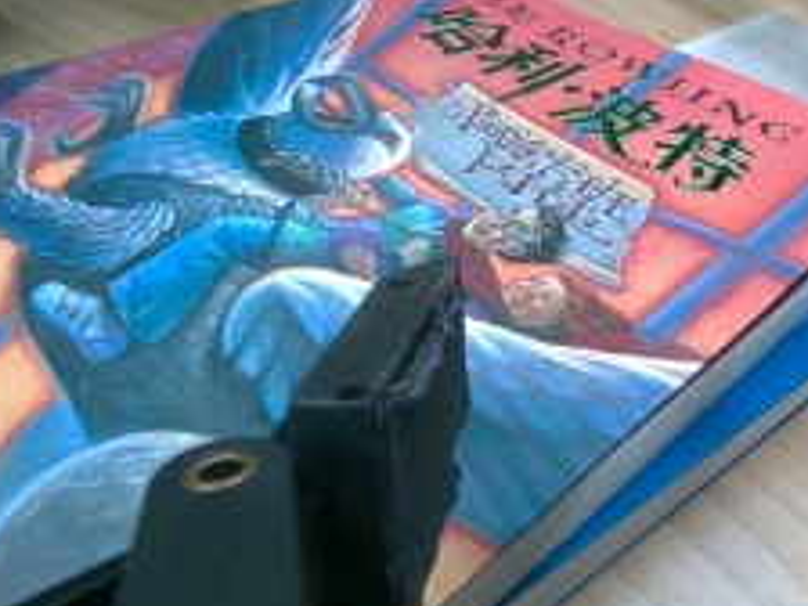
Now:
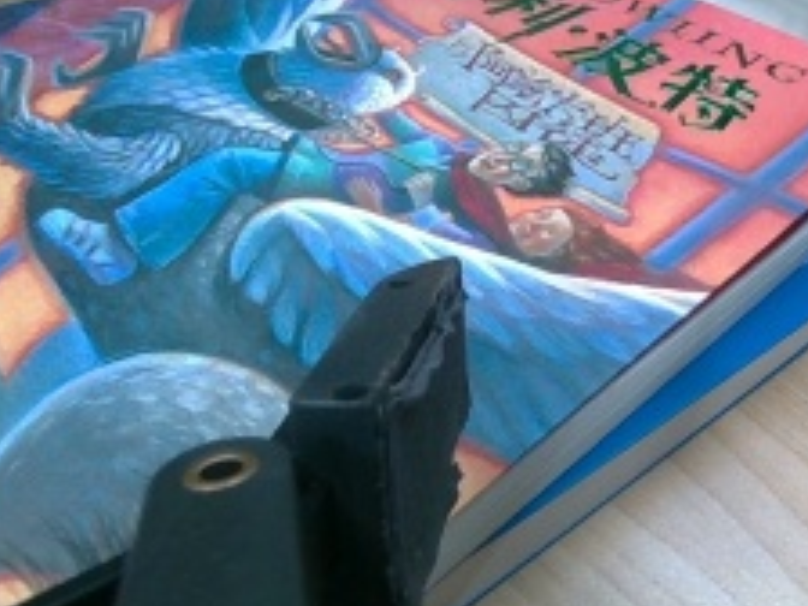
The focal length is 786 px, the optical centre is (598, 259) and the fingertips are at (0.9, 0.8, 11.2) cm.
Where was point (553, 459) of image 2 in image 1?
[547, 536]
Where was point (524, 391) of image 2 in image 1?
[517, 469]
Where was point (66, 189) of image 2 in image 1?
[60, 262]
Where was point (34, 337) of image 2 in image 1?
[23, 417]
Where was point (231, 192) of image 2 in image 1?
[224, 262]
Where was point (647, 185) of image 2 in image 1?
[641, 250]
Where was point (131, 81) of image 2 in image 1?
[128, 149]
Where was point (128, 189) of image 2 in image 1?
[121, 261]
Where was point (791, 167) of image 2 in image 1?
[786, 230]
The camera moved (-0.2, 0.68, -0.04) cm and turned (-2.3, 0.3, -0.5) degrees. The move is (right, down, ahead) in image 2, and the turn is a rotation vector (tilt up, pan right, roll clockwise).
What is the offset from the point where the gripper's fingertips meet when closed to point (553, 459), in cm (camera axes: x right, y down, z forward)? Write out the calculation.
In image 1: (547, 536)
Lens distortion: small
With the camera's turn undone = (547, 536) rotated by (2.3, -0.3, 0.5) degrees = (541, 501)
Disparity in y = 501 - 459 = 42 px
Pixels from centre = 501 - 259 = 242 px
Depth = (focal length · move down - pixels from centre · move ahead) / disparity = (786 · 0.68 - 242 · (-0.04)) / 42 = (534.48 - (-9.68)) / 42 = 544.16 / 42 = 13.0 cm
Right of the camera = (x - centre x) · depth / focal length = (553 - 598) · 13.0 / 786 = -0.7 cm
Down from the camera = (y - centre y) · depth / focal length = (459 - 259) · 13.0 / 786 = 3.3 cm
Offset = (right, down, depth) - fingertips = (-0.7, 3.3, 13.0) - (0.9, 0.8, 11.2) = (-1.6, 2.5, 1.8) cm
Is that point where the fingertips would close? no
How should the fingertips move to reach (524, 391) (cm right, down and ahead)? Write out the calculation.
In image 1: (517, 469)
Lens distortion: small
With the camera's turn undone = (517, 469) rotated by (2.3, -0.3, 0.5) degrees = (512, 435)
Disparity in y = 435 - 391 = 44 px
Pixels from centre = 435 - 259 = 176 px
Depth = (focal length · move down - pixels from centre · move ahead) / disparity = (786 · 0.68 - 176 · (-0.04)) / 44 = (534.48 - (-7.04)) / 44 = 541.52 / 44 = 12.3 cm
Right of the camera = (x - centre x) · depth / focal length = (524 - 598) · 12.3 / 786 = -1.2 cm
Down from the camera = (y - centre y) · depth / focal length = (391 - 259) · 12.3 / 786 = 2.1 cm
Offset = (right, down, depth) - fingertips = (-1.2, 2.1, 12.3) - (0.9, 0.8, 11.2) = (-2.1, 1.3, 1.1) cm
Is that point where the fingertips would close? maybe
